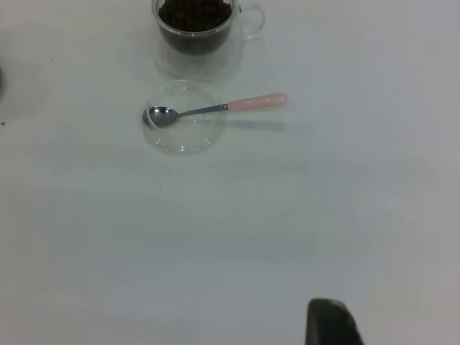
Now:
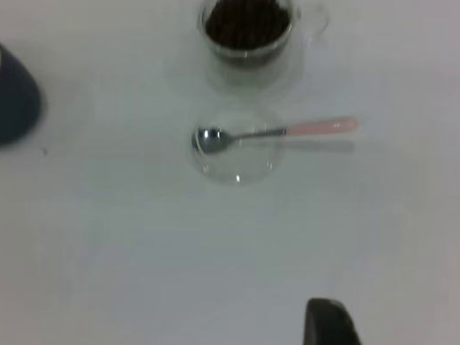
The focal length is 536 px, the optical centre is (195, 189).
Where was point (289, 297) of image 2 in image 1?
[230, 247]
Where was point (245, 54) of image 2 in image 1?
[192, 34]
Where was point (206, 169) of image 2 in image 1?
[155, 142]
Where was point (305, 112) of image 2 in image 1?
[244, 95]
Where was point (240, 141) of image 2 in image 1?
[187, 116]
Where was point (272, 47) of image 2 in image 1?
[216, 31]
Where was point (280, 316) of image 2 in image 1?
[222, 263]
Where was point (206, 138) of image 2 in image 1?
[156, 113]
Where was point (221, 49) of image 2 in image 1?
[172, 30]
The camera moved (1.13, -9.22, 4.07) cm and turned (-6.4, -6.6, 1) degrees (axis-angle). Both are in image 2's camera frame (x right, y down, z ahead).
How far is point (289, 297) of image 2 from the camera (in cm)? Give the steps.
Match in image 1: (230, 247)
Lens distortion: small
With the camera's turn undone = (230, 247) rotated by (6.4, 6.6, -1) degrees = (293, 186)
Shift in y = 186 - 297 = -111 px
Pixels from centre = 186 - 189 = -3 px
Depth = (focal length * move down - pixels from centre * move ahead) / shift = (536 * (-9.22) - (-3) * 4.07) / (-111) = (-4941.92 - (-12.21)) / (-111) = -4929.71 / (-111) = 44.4 cm
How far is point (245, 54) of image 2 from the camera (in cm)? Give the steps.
Match in image 1: (192, 34)
Lens distortion: small
With the camera's turn undone = (192, 34) rotated by (6.4, 6.6, -1) degrees = (252, -35)
Shift in y = -35 - 54 = -89 px
Pixels from centre = -35 - 189 = -224 px
Depth = (focal length * move down - pixels from centre * move ahead) / shift = (536 * (-9.22) - (-224) * 4.07) / (-89) = (-4941.92 - (-911.68)) / (-89) = -4030.24 / (-89) = 45.3 cm
